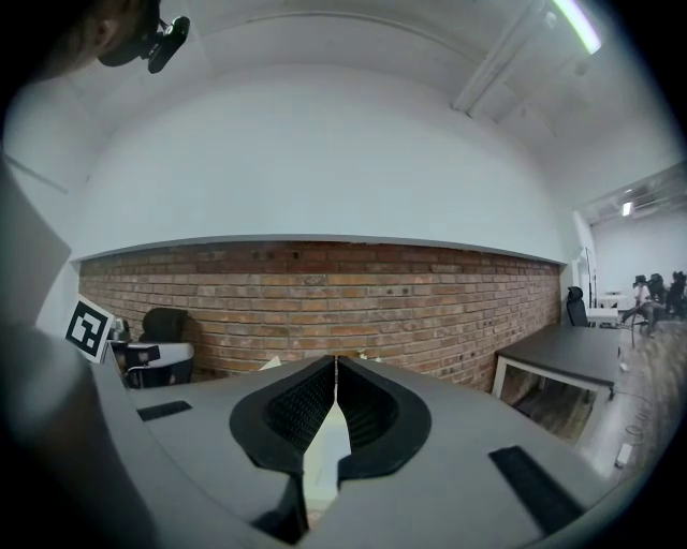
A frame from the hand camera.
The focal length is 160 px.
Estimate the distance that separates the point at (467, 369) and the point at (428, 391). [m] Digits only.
1.156
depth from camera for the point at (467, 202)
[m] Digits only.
0.729
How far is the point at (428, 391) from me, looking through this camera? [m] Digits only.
0.061
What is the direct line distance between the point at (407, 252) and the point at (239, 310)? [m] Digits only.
0.867
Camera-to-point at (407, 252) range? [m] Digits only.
0.800
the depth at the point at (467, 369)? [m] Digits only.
0.778
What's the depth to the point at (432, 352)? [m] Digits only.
0.762
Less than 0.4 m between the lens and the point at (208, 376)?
no
